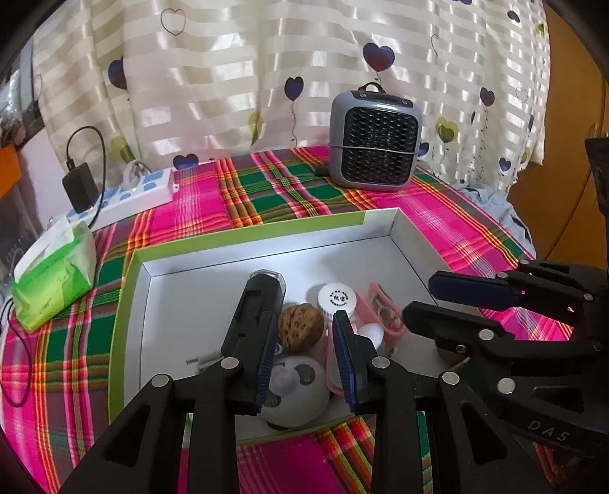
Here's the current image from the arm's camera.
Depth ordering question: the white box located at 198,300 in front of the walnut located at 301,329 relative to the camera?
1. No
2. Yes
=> 1
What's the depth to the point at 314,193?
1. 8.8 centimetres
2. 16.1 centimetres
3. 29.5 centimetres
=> 3
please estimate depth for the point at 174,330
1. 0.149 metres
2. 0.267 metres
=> 1
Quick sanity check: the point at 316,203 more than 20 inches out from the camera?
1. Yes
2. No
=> 2
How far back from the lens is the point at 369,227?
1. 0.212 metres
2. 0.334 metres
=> 1
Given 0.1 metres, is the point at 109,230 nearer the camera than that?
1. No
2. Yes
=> 1
